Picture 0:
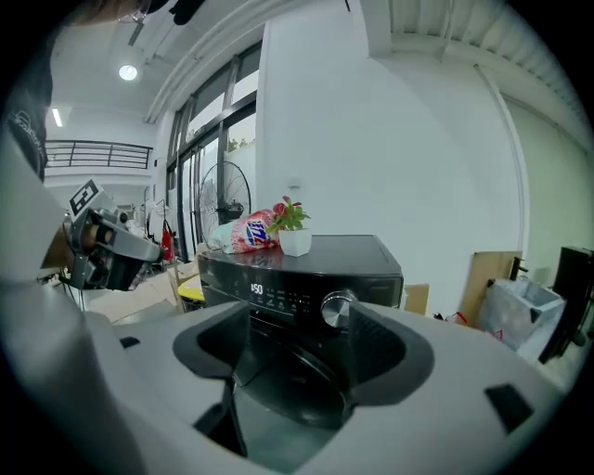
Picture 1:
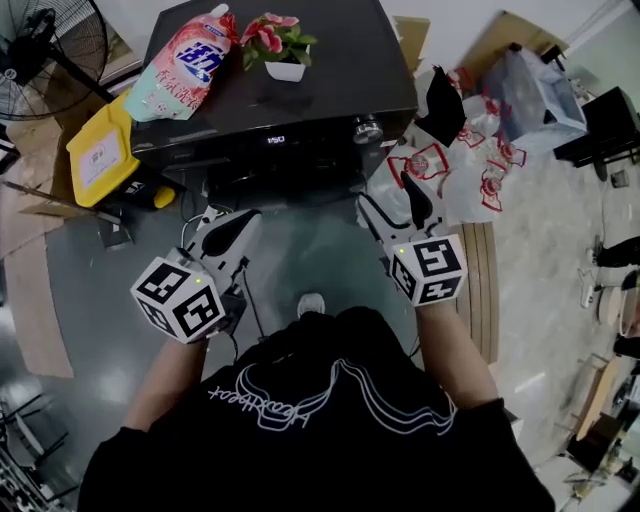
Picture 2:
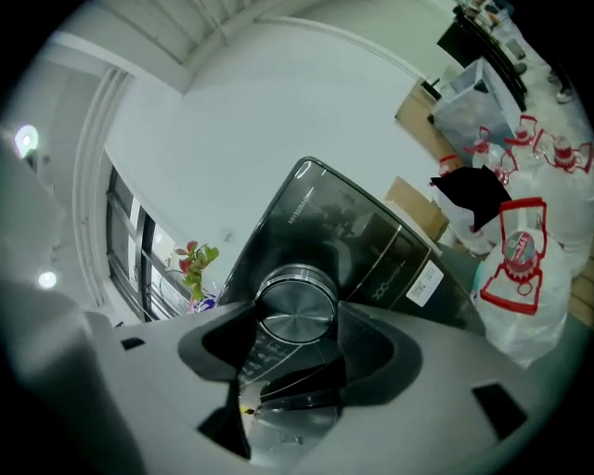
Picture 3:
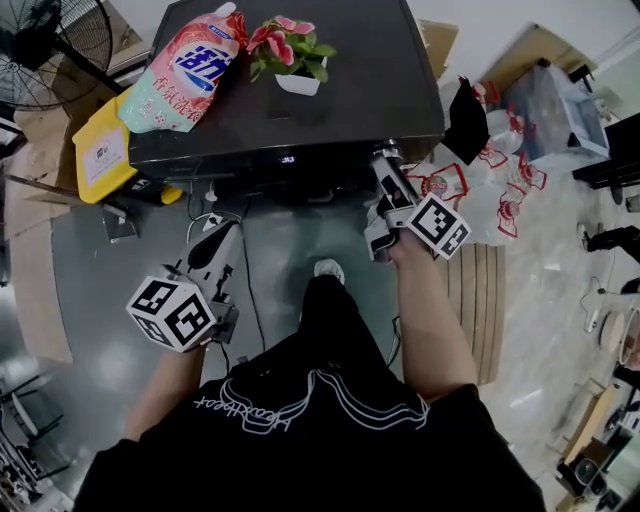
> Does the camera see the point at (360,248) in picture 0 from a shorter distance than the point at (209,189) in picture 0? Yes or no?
Yes
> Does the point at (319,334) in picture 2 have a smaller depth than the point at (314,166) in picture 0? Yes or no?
Yes
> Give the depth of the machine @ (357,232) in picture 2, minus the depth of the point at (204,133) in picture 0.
-176.8 centimeters
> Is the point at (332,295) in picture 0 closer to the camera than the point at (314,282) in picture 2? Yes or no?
No
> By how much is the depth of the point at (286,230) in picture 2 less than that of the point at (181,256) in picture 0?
242.3 centimeters
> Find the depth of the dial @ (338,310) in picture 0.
21.1 centimeters
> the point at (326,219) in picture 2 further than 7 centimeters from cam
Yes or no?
Yes
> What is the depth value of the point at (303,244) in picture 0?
36.3 centimeters
